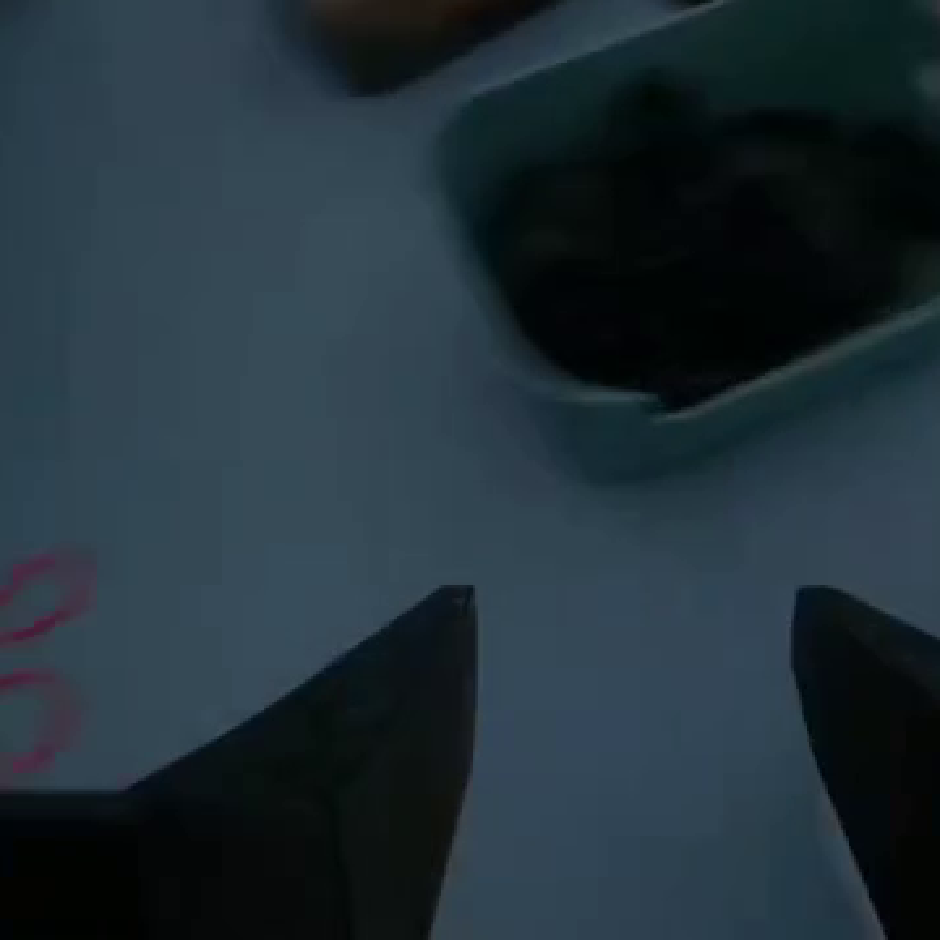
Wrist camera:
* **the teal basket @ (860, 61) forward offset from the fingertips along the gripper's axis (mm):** 277
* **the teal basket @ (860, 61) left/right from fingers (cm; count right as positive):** 10.6
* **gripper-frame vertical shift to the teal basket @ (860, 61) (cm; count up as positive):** 9.1
